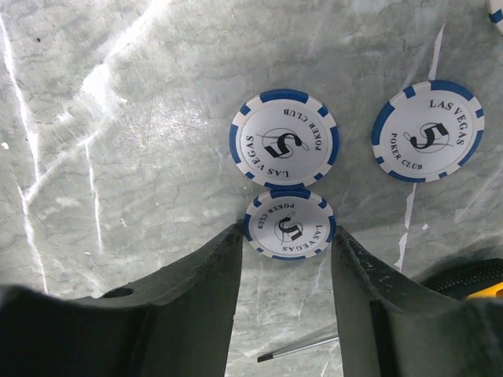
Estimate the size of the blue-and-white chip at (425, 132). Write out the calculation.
Physical size ≈ 4.0 cm
Edge pixels: (386, 172), (468, 90)
Size in the image = √((468 - 386)² + (172 - 90)²) = 116 px
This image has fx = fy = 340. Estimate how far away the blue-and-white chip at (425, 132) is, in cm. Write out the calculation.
Distance from the camera = focal length · physical size / size in the image = 340 · 4.0 / 116 = 11.7 cm
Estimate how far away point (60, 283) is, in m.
0.172
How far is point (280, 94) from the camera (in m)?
0.114
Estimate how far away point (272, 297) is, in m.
0.180
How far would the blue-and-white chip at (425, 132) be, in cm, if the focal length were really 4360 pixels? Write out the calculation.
Distance from the camera = focal length · physical size / size in the image = 4360 · 4.0 / 116 = 150.3 cm
